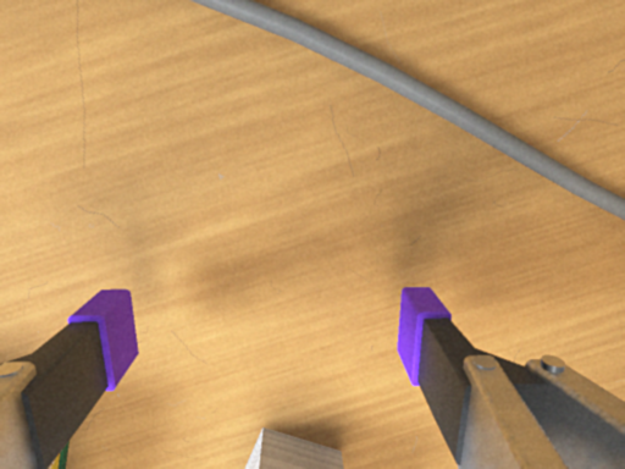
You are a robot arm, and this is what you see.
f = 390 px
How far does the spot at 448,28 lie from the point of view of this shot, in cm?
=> 12.7
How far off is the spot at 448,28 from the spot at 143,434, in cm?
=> 18.9
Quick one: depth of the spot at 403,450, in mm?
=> 167
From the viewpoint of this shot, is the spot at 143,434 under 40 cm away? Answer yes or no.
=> Yes
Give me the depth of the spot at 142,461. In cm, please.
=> 16.3
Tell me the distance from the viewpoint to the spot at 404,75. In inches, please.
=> 4.9
